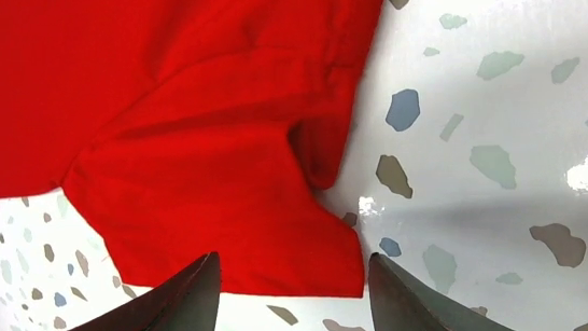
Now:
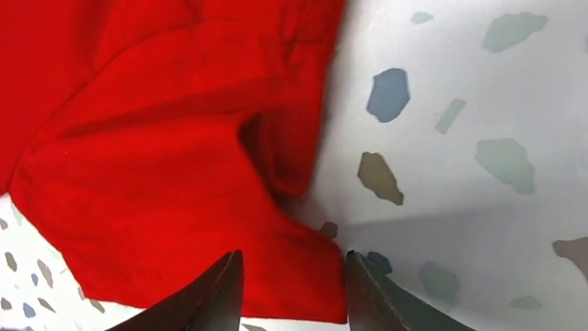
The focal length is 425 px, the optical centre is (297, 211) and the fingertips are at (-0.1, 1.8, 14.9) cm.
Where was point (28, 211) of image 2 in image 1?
[78, 203]
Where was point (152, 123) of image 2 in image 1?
[206, 127]
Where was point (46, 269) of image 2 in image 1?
[84, 259]
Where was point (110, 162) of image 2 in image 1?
[165, 159]
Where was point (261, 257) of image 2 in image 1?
[290, 242]
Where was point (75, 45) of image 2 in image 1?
[144, 62]
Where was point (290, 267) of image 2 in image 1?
[315, 250]
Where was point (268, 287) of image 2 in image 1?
[294, 268]
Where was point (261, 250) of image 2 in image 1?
[291, 236]
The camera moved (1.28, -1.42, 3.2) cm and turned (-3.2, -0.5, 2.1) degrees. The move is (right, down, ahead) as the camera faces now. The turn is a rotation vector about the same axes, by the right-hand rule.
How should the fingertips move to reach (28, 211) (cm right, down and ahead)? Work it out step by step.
Match in image 1: (78, 203)
Lens distortion: small
Without the rotation = (78, 203) rotated by (3.2, 0.5, -2.1) degrees = (82, 187)
Parallax in x = 82 − 28 = 54 px
Pixels from centre = 82 − 297 = -215 px
Depth = (focal length × move right − pixels from centre × move ahead) / parallax = (425 × 1.28 − (-215) × 3.2) / 54 = (544 − (-688)) / 54 = 1232 / 54 = 22.8 cm
Right of the camera ≈ -14.6 cm
Down from the camera ≈ 0.0 cm
Offset = (right, down, depth) − fingertips = (-14.6, 0.0, 22.8) − (-0.1, 1.8, 14.9) = (-14.5, -1.8, 7.9) cm
If I closed now, would that point be between the fingertips? no
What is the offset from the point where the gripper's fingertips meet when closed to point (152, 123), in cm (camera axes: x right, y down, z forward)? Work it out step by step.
Match in image 1: (206, 127)
Lens distortion: small
Without the rotation = (206, 127) rotated by (3.2, 0.5, -2.1) degrees = (205, 106)
Parallax in x = 205 − 152 = 53 px
Pixels from centre = 205 − 297 = -92 px
Depth = (focal length × move right − pixels from centre × move ahead) / parallax = (425 × 1.28 − (-92) × 3.2) / 53 = (544 − (-294.4)) / 53 = 838.4 / 53 = 15.8 cm
Right of the camera = (x − centre x) × depth / focal length = (152 − 297) × 15.8 / 425 = -5.4 cm
Down from the camera = (y − centre y) × depth / focal length = (123 − 211) × 15.8 / 425 = -3.3 cm
Offset = (right, down, depth) − fingertips = (-5.4, -3.3, 15.8) − (-0.1, 1.8, 14.9) = (-5.3, -5.1, 0.9) cm
If I closed now, would that point be between the fingertips? no
